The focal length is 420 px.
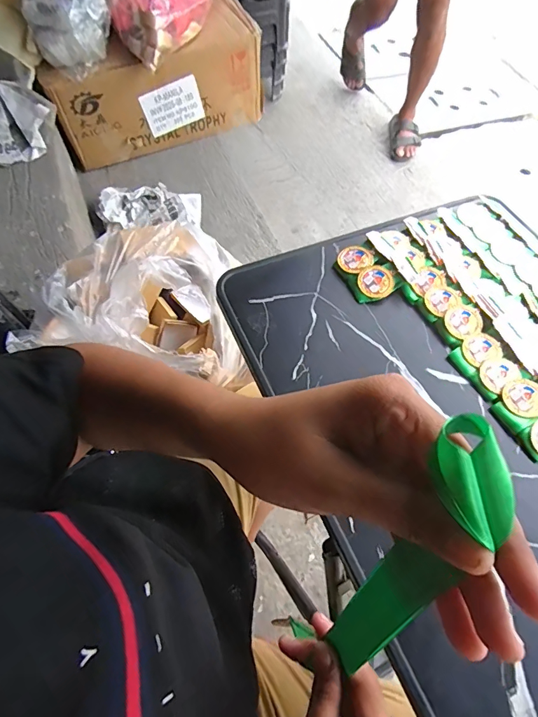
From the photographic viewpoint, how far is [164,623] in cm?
25.6

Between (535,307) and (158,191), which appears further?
(158,191)

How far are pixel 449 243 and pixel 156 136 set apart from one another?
1.032 meters

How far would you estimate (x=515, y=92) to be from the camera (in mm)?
2031

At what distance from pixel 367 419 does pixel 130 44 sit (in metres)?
1.209

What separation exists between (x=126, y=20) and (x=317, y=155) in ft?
2.760

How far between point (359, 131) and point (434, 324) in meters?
1.599

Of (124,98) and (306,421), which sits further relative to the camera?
(124,98)

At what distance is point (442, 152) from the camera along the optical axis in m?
1.746

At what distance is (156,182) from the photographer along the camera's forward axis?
118.6 centimetres

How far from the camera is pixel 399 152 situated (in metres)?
1.614

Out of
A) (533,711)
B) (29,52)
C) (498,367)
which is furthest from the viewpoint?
(29,52)

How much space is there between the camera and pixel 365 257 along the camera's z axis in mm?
460

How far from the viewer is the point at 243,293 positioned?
1.456ft

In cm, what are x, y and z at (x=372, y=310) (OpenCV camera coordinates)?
(11.1, -5.1, 44.6)

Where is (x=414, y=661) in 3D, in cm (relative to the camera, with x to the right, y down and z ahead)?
(10.2, 21.2, 29.1)

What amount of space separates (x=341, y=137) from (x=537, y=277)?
1491 millimetres

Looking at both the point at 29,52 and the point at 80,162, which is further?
the point at 80,162

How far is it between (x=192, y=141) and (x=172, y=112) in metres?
0.110

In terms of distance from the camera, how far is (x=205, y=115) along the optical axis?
1203mm

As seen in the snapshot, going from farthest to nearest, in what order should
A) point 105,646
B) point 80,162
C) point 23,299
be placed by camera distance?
point 80,162
point 23,299
point 105,646

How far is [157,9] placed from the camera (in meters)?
0.943

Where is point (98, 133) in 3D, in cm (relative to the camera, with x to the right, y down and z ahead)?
(-45.8, -60.6, 112.3)
